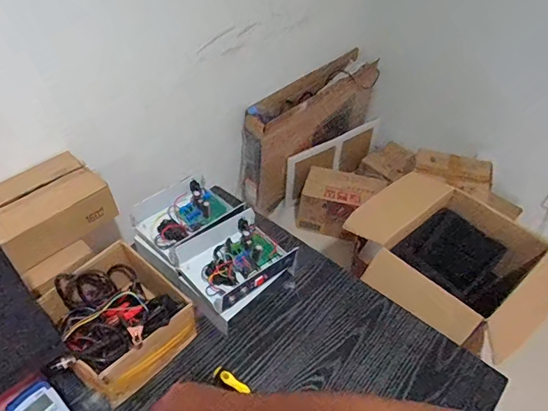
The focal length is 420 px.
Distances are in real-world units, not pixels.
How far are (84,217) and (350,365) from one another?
0.735 meters

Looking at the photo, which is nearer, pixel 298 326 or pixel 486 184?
pixel 298 326

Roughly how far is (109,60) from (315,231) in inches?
42.23

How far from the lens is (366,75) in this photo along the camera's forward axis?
2.041m

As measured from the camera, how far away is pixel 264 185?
1.843 metres

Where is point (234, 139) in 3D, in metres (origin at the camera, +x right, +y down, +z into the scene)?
(-0.165, -0.262, 1.759)

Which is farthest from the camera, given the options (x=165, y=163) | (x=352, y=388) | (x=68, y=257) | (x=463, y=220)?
(x=165, y=163)

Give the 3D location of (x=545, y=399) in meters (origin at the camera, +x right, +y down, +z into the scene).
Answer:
(1.125, 0.813, 1.733)

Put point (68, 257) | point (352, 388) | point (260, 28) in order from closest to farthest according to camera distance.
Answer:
point (352, 388)
point (68, 257)
point (260, 28)

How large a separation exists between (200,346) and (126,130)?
915 mm

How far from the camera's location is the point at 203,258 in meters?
0.841

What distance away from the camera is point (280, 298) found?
0.863 meters

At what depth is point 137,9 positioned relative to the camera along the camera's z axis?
140.3cm

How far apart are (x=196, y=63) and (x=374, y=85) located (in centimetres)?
91.9

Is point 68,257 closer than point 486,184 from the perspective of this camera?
Yes

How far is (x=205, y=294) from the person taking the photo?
2.544 ft

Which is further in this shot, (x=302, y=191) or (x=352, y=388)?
(x=302, y=191)

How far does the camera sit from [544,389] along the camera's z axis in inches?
68.28

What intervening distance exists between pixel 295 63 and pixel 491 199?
0.925 meters

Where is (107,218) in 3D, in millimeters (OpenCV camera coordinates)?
(-437, 37, 1083)

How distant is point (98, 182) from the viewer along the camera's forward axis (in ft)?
3.495

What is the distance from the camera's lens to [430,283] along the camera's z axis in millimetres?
958

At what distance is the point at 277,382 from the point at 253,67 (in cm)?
125.5
